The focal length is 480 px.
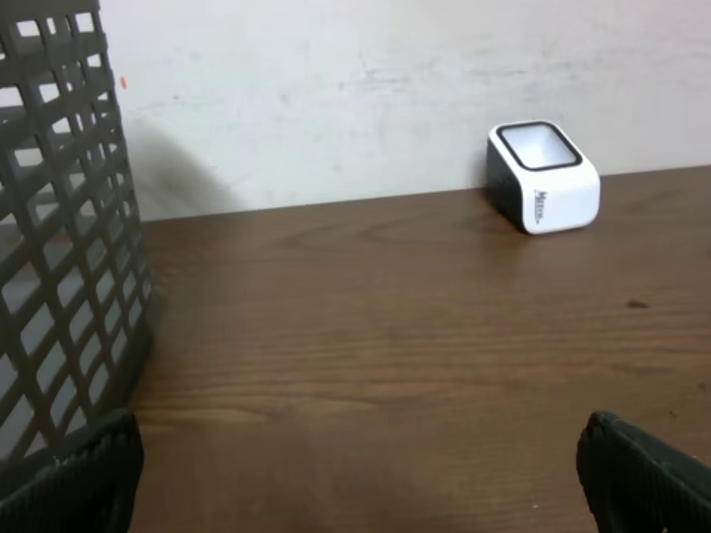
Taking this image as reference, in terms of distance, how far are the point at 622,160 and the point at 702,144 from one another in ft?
0.357

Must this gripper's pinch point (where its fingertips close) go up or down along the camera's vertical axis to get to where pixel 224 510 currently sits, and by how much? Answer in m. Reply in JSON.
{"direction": "down", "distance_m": 0.100}

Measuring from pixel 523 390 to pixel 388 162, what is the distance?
1.163ft

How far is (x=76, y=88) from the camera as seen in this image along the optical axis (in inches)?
10.63

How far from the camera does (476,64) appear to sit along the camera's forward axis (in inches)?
21.57

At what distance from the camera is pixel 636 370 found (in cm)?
32.9

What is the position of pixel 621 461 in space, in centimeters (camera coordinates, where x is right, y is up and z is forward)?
(4.4, -3.2, 7.9)

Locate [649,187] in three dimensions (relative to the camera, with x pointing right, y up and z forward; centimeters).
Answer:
(36.4, 9.8, 59.0)

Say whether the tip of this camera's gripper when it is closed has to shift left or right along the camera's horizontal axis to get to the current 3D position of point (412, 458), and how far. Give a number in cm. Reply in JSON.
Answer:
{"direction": "right", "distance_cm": 3.4}

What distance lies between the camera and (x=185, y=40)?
50.8 cm

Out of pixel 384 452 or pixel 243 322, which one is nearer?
pixel 384 452

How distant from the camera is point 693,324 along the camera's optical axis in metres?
0.365

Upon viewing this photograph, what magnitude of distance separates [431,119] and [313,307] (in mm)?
290

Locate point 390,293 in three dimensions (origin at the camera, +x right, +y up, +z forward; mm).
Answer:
(31, -25, 432)

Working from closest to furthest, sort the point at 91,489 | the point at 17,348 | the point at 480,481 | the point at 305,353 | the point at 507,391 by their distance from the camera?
1. the point at 91,489
2. the point at 17,348
3. the point at 480,481
4. the point at 507,391
5. the point at 305,353

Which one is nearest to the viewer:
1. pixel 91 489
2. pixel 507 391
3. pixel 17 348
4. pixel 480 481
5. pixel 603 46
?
pixel 91 489

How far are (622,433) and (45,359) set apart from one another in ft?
0.816

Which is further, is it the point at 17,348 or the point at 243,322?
the point at 243,322

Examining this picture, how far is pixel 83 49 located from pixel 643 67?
59.0cm

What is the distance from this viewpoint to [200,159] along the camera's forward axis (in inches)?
22.55

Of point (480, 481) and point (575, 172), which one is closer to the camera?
point (480, 481)

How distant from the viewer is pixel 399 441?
29.4cm

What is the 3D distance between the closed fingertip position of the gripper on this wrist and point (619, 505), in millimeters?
48

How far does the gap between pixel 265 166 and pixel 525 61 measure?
1.073 feet

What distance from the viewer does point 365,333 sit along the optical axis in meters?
0.386

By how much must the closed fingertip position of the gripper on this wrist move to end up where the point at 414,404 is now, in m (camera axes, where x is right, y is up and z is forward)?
(0.039, -0.058, 0.222)

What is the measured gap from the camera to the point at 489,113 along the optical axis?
57.7 centimetres
